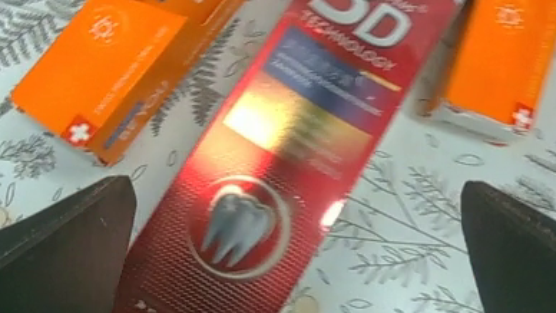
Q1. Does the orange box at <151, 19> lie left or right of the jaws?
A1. left

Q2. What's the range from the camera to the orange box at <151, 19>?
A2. 20.5 cm

